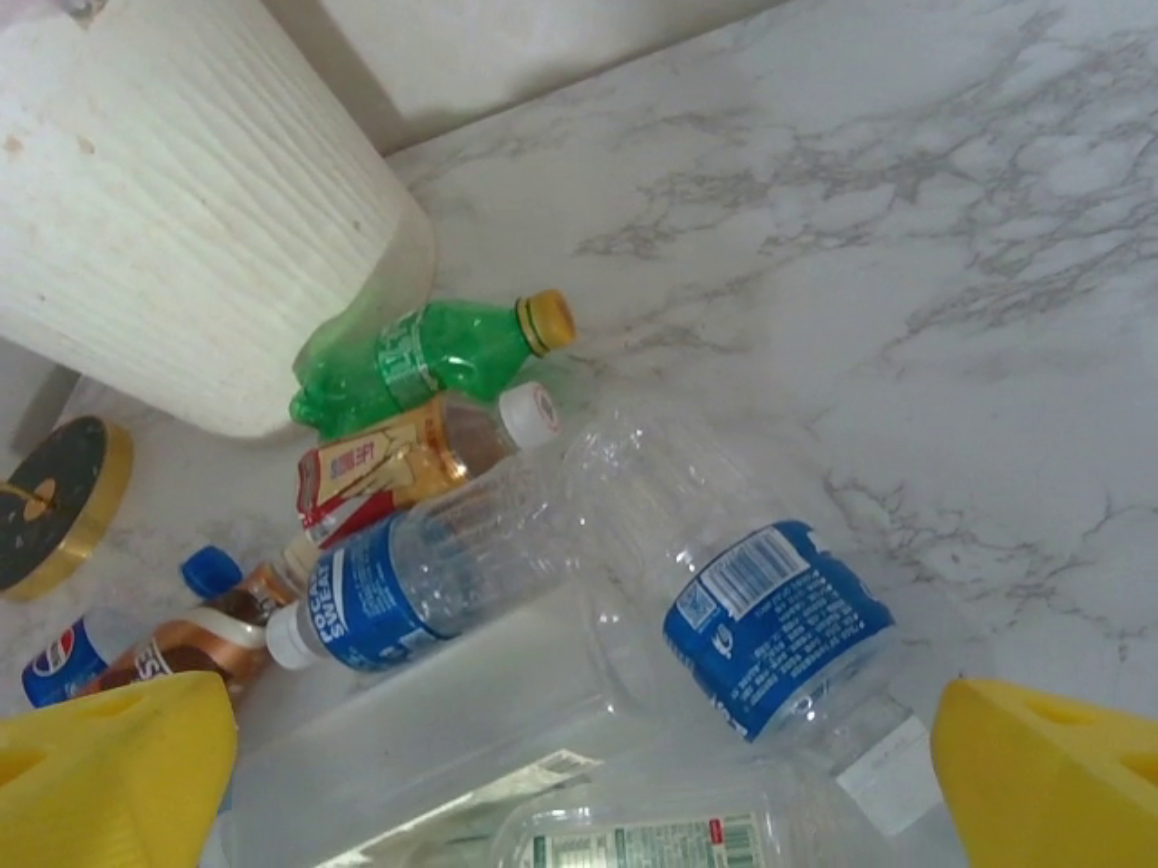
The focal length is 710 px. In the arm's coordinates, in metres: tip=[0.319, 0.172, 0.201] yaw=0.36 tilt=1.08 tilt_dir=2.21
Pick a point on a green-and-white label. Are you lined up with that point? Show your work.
Green-and-white label: pixel (713, 841)
Where the gripper would land if lowered straight down: (816, 815)
Error right in the image: about -0.026 m
Error up in the image: about -0.006 m
Image right, in the arm's axes = (cos(yaw), sin(yaw)) = (cos(0.36), sin(0.36)) = (0.936, 0.352)
Image up, in the arm's axes = (-sin(yaw), cos(yaw)) = (-0.352, 0.936)
Move = error right * image right + error up * image up = -0.026 * (0.936, 0.352) + (-0.006) * (-0.352, 0.936) = (-0.022, -0.015) m
Goal = tip + move = (0.319, 0.172) + (-0.022, -0.015) = (0.297, 0.157) m
Length of the move = sqrt((-0.022)^2 + (-0.015)^2) = 0.027 m
Lined up (within 0.02 m)? 0.027 >= 0.02, so no
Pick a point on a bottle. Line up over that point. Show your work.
Bottle: pixel (467, 348)
Where the gripper would land if lowered straight down: (816, 815)
Error right in the image: about -0.133 m
Error up in the image: about 0.215 m
Image right, in the arm's axes = (cos(yaw), sin(yaw)) = (cos(0.36), sin(0.36)) = (0.936, 0.352)
Image up, in the arm's axes = (-sin(yaw), cos(yaw)) = (-0.352, 0.936)
Move = error right * image right + error up * image up = -0.133 * (0.936, 0.352) + 0.215 * (-0.352, 0.936) = (-0.200, 0.154) m
Goal = tip + move = (0.319, 0.172) + (-0.200, 0.154) = (0.119, 0.326) m
Length of the move = sqrt((-0.200)^2 + 0.154^2) = 0.252 m
Lined up to begin with (within 0.02 m)? 0.252 >= 0.02, so no
